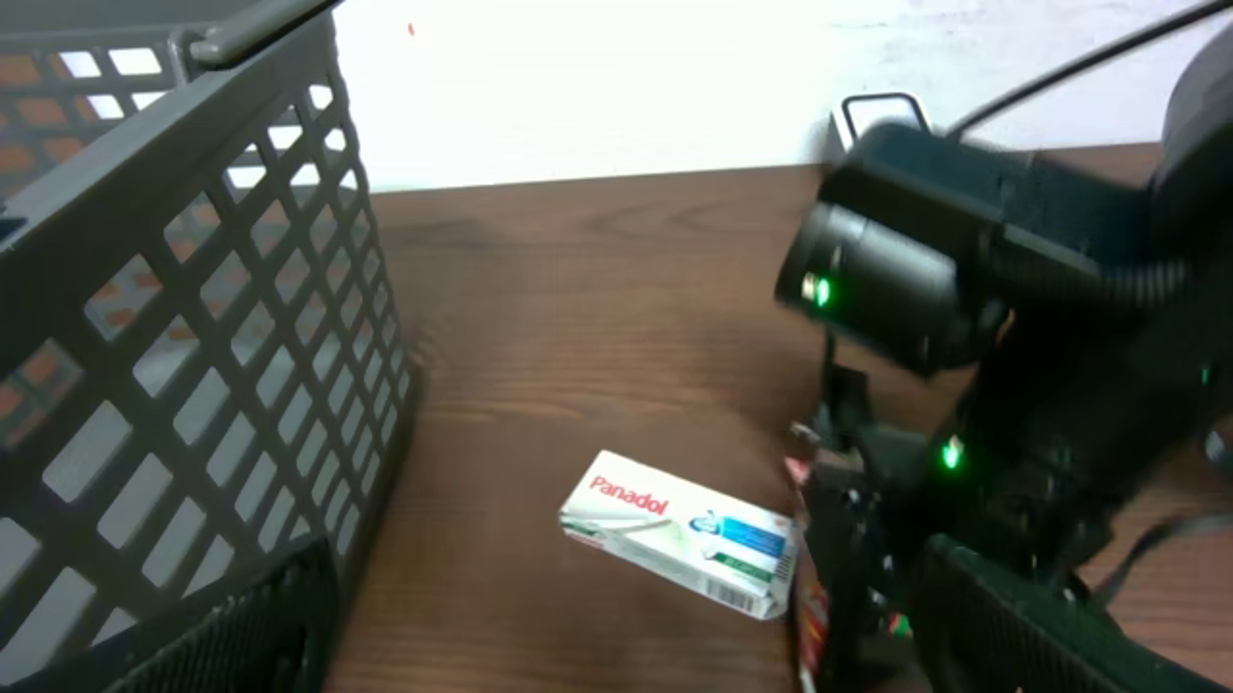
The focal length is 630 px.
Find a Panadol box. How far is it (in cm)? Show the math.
Position in the image: (640, 513)
Endpoints: (579, 485), (790, 576)
Span in pixels = √((790 - 579)² + (576 - 485)²) = 230 px
Physical span ≈ 12.6 cm
Distance = focal length × physical span / span in pixels = 630 × 12.6 / 230 = 34.5 cm
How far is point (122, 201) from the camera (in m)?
0.159
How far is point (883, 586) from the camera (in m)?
0.207
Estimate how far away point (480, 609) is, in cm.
33.8
